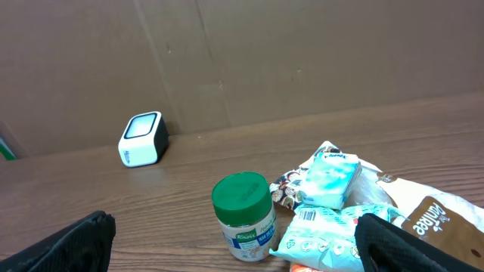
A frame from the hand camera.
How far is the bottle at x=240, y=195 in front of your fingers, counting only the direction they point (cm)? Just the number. 14.0
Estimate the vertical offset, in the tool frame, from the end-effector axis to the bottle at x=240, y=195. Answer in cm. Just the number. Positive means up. -9.6
